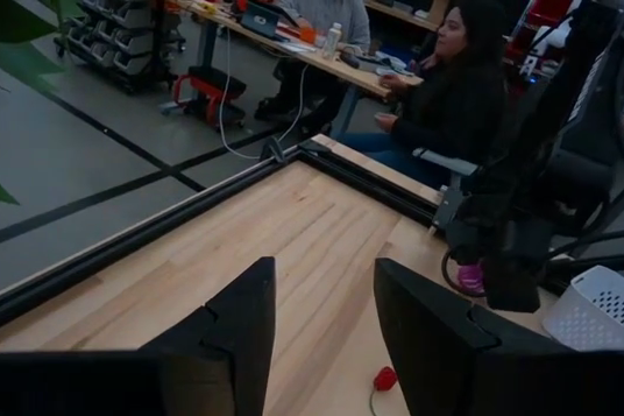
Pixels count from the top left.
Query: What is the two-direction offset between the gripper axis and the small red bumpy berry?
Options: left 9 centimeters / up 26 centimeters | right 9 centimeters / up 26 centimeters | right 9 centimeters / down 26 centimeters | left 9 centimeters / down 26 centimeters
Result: right 9 centimeters / down 26 centimeters
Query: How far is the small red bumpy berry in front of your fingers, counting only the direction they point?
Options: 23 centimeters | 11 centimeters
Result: 23 centimeters
